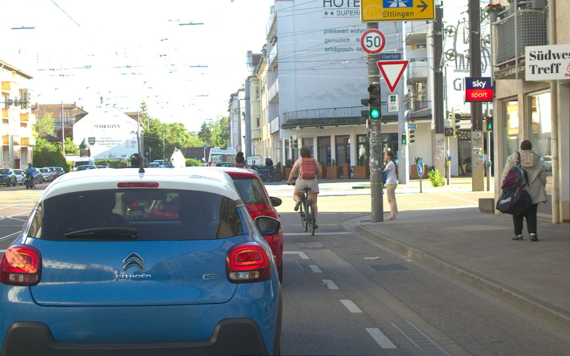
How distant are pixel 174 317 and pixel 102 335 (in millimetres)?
400

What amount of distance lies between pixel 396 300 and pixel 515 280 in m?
1.42

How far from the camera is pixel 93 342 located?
18.1 ft

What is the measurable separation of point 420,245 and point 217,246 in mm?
11040

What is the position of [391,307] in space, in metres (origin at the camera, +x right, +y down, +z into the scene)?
(1.16, 1.42, 10.95)

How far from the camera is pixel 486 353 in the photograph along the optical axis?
8.14 m

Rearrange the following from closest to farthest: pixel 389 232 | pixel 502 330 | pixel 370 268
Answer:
1. pixel 502 330
2. pixel 370 268
3. pixel 389 232

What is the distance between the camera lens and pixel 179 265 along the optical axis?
561 centimetres

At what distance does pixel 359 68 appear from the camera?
74.1 meters

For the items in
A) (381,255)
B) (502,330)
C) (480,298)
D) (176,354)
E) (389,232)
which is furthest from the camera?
(389,232)

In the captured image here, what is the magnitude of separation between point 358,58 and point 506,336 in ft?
217

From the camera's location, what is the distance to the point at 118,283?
5594mm

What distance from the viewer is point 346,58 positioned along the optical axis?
243 ft

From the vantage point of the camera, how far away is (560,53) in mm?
17598

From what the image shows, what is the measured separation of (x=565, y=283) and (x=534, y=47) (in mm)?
8808

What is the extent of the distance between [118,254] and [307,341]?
344cm

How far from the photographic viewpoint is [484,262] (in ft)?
44.5

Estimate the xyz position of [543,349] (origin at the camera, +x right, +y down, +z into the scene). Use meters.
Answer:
(2.08, 1.39, 8.12)

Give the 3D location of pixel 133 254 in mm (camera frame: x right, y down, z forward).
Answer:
(-827, 437, 5614)

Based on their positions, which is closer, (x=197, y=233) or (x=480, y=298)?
(x=197, y=233)

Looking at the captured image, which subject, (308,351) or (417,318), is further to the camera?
(417,318)

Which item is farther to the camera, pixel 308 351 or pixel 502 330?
pixel 502 330

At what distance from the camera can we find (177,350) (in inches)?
218
